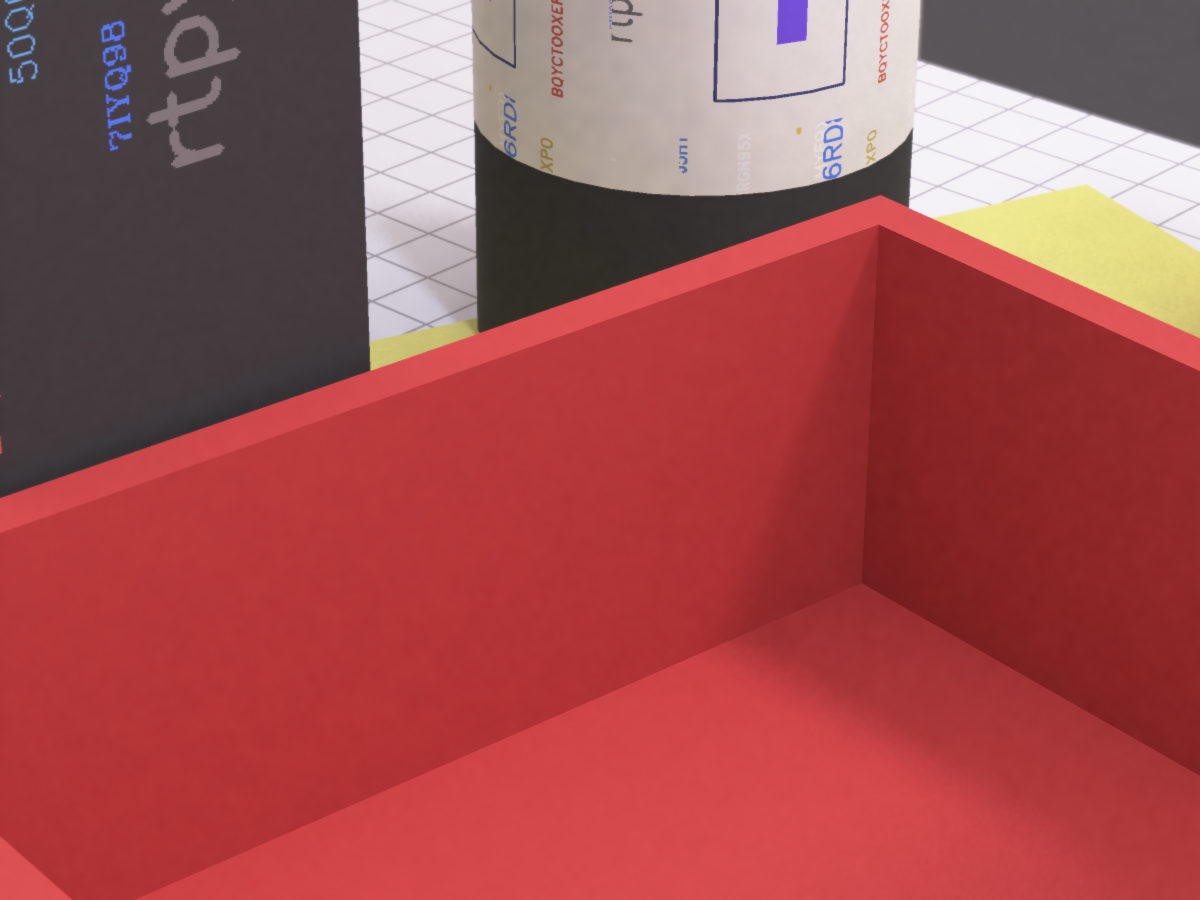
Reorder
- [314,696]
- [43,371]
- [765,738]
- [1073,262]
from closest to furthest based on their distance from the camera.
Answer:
[43,371]
[314,696]
[765,738]
[1073,262]

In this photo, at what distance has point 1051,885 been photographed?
41.5cm

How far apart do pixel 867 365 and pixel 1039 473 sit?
34 mm

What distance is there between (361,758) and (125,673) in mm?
44

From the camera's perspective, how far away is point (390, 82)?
26.76 inches

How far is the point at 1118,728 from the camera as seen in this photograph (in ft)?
1.470

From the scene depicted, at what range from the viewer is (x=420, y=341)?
1.849 feet

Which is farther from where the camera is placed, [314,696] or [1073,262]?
[1073,262]

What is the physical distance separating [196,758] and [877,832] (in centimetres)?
9.1

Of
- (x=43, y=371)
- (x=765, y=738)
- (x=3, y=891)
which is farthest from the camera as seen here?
(x=765, y=738)

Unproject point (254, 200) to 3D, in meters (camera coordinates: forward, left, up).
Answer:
(0.399, 0.043, 0.031)

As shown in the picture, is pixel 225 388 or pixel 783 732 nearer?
pixel 225 388

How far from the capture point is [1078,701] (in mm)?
453

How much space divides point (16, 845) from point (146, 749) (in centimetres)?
2.0

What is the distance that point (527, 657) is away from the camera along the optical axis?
0.443 meters

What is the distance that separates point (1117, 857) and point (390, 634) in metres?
0.100

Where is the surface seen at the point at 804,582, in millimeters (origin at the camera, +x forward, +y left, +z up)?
(475, -30, -20)

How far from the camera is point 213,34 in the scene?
0.385 metres

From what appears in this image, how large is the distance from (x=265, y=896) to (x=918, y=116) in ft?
0.989

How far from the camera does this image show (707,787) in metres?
0.435

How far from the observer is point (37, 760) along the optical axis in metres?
0.393

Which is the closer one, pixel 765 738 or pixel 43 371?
pixel 43 371

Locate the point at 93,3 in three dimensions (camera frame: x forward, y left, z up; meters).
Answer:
(0.372, 0.059, 0.052)
